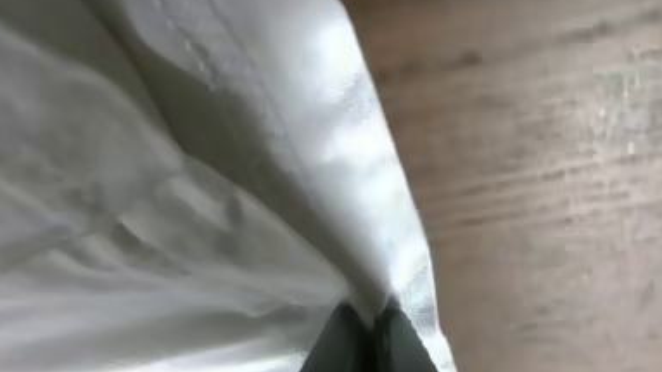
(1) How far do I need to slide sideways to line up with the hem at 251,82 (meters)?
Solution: left 0.014
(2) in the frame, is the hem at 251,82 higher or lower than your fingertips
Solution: higher
